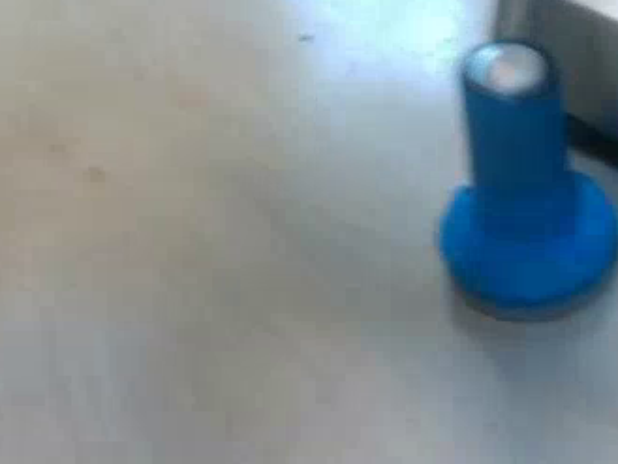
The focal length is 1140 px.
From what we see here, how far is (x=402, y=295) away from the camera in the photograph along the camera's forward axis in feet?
1.080

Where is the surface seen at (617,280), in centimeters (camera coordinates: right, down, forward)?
(8.6, 1.4, 31.7)

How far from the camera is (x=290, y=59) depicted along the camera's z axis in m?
0.414

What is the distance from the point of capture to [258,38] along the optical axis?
0.426m

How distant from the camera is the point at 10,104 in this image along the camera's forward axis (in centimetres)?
42.9

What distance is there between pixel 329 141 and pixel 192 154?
47mm

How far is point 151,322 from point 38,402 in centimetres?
3.9

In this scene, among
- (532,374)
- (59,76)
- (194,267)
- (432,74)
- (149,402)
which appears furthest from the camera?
(59,76)

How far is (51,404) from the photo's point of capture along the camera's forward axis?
330 millimetres

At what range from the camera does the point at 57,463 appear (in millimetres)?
316

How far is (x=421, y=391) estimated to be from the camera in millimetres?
306

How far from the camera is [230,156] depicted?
38.5 centimetres

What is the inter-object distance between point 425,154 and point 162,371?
0.108 metres

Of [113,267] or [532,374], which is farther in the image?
[113,267]

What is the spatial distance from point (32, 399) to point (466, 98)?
0.151 m

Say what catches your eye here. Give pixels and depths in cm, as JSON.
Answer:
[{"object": "blue tamper", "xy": [526, 213], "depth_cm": 30.0}]

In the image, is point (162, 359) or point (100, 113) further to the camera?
point (100, 113)

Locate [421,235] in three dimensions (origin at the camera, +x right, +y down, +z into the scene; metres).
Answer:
(0.034, 0.001, 0.344)
